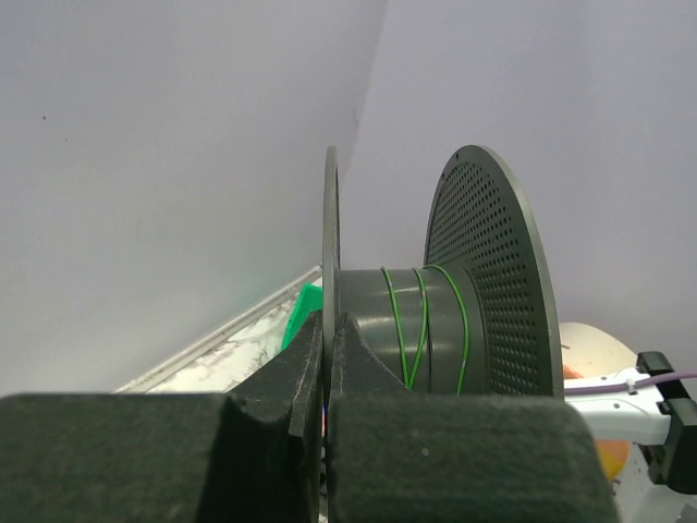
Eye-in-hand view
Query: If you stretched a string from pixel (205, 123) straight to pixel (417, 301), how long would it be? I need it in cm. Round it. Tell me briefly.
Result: It comes to 52 cm.
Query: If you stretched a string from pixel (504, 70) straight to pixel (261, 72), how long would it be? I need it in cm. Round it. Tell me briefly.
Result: It comes to 42 cm.
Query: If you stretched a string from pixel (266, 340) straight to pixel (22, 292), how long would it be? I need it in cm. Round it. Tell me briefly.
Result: It comes to 47 cm.
